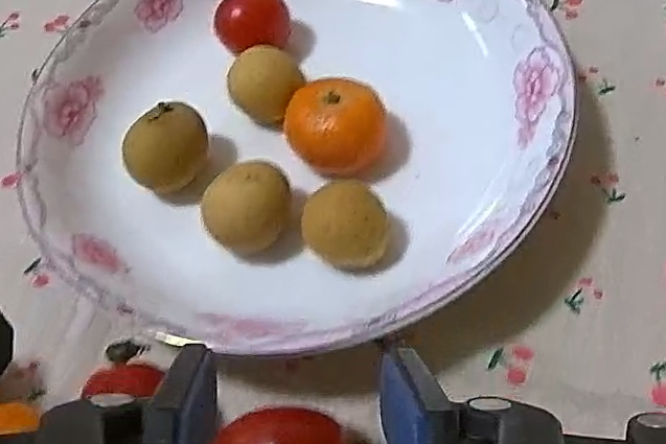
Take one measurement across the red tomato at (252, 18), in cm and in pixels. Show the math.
Real size ≈ 2.8 cm
Edge pixels: (215, 24), (289, 13)
Apparent size = √((289 - 215)² + (24 - 13)²) = 75 px
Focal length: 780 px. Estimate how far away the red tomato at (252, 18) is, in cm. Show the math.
Depth = focal length · real size / apparent size = 780 · 2.8 / 75 = 29.1 cm
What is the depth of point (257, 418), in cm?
20.2
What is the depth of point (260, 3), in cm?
28.2
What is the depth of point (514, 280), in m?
0.236
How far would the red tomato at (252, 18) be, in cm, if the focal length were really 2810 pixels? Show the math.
Depth = focal length · real size / apparent size = 2810 · 2.8 / 75 = 104.9 cm
